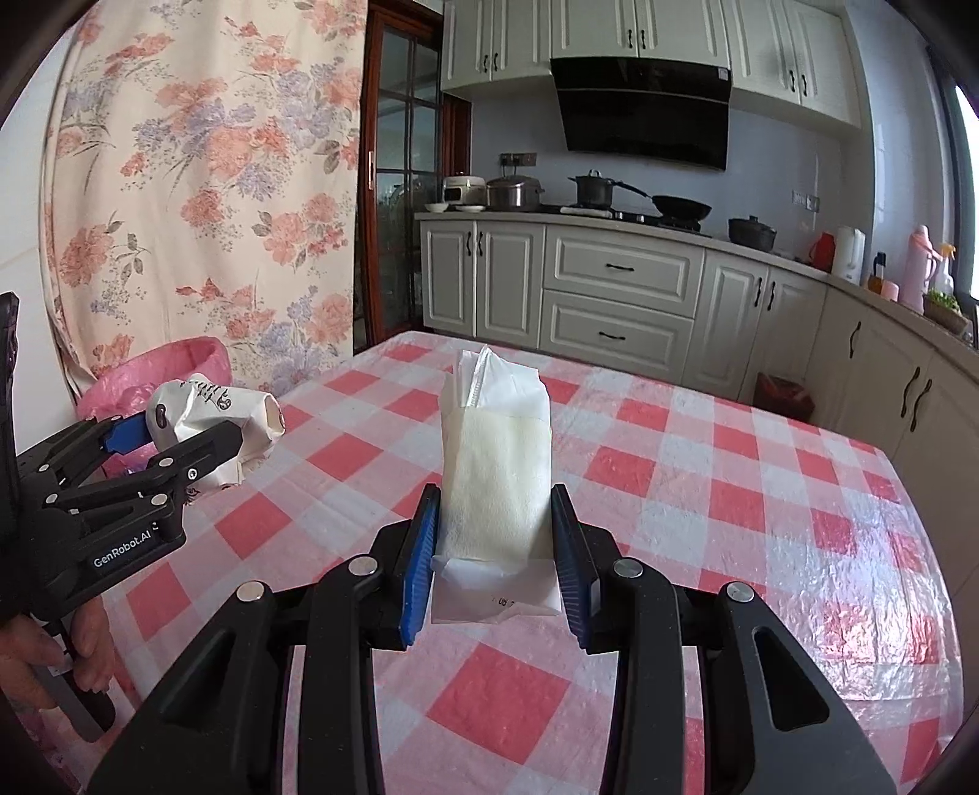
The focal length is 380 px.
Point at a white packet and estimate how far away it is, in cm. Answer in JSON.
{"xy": [494, 556], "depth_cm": 10.0}
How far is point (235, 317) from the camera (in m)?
0.578
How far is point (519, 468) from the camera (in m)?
0.114
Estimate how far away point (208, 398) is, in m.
0.148
